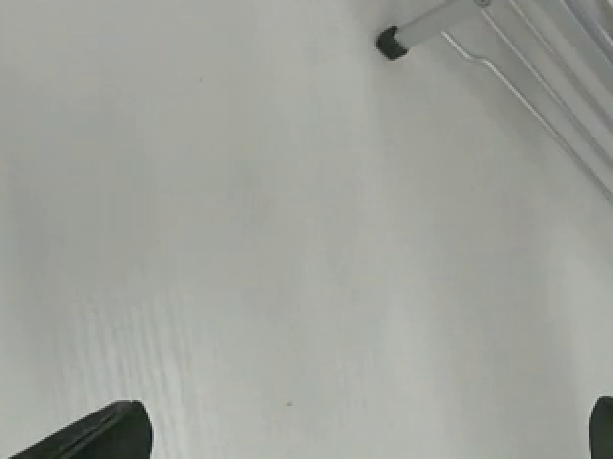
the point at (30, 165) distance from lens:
30 cm
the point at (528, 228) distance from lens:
46 cm
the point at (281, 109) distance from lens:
37 cm
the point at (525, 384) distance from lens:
44 cm
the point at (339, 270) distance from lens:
38 cm
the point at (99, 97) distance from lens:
32 cm
